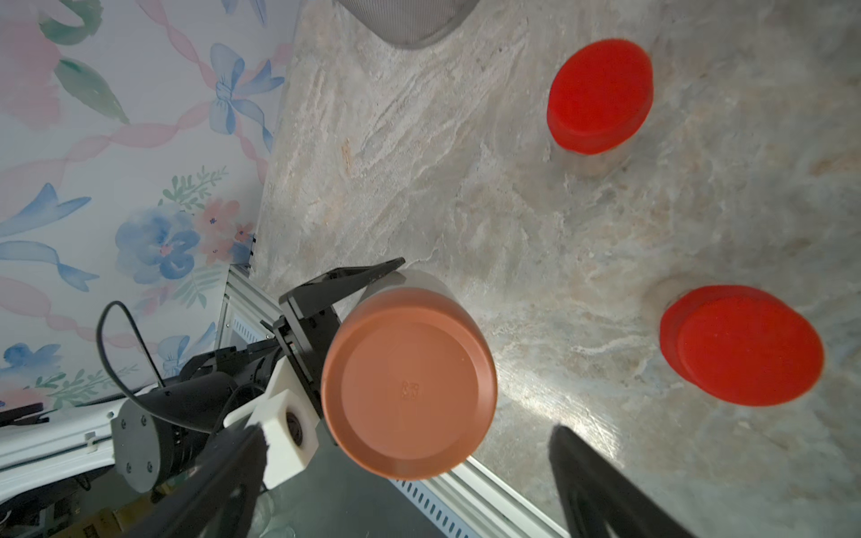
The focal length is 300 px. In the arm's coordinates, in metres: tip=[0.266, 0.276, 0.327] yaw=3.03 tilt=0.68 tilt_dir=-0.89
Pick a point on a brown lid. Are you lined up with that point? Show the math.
Brown lid: at (408, 370)
Spot straight below the gripper: (462, 394)
Gap right in the image ~ -0.020 m
Gap up in the image ~ 0.010 m
Image right, in the arm's axes = (cos(yaw), sin(yaw)) = (cos(3.03), sin(3.03)) = (-0.994, 0.111)
Image up, in the arm's axes = (-sin(yaw), cos(yaw)) = (-0.111, -0.994)
Move = gap right * image right + gap up * image up = -0.020 * (-0.994, 0.111) + 0.010 * (-0.111, -0.994) = (0.019, -0.012) m
Goal = tip + move = (0.266, 0.276) + (0.019, -0.012) = (0.285, 0.264) m
Length of the move = sqrt(0.019**2 + (-0.012)**2) = 0.022 m
Lined up (within 0.02 m)? 0.022 >= 0.02, so no
